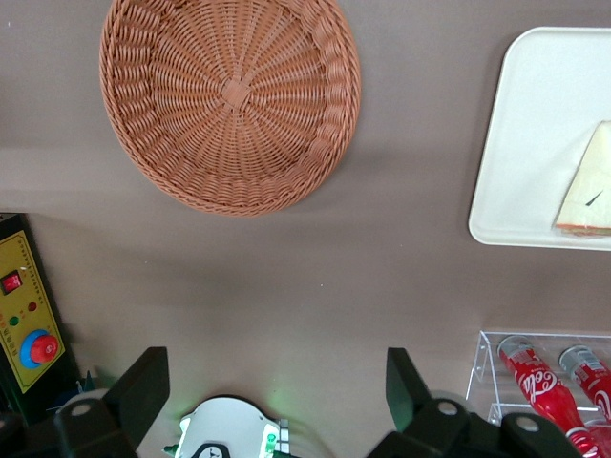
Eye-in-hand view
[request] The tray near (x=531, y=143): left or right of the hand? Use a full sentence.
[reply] With the gripper as reference, the tray near (x=531, y=143) sits to the right.
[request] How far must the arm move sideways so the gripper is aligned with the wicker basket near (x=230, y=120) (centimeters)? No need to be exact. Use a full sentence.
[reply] For the fingers to line up with the wicker basket near (x=230, y=120), the hand should shift 8 cm left.
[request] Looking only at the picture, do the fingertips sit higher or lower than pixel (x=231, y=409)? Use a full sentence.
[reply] In the picture, the fingertips appear higher than pixel (x=231, y=409).
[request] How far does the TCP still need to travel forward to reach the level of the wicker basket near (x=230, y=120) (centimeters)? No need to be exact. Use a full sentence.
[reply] The along-axis distance from the fingertips to the wicker basket near (x=230, y=120) works out to 33 cm.
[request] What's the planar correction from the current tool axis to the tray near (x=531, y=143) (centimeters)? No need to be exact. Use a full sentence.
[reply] In the end effector's frame, pointing the fingers straight at the tray near (x=531, y=143) calls for a shift of 29 cm right and 11 cm up.
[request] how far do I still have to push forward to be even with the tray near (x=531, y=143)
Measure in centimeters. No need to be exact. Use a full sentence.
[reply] The remaining forward travel before the fingers are even with the tray near (x=531, y=143) is 32 cm.
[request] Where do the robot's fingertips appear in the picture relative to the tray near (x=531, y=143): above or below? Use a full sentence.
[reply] The robot's fingertips appear below the tray near (x=531, y=143) in the picture.
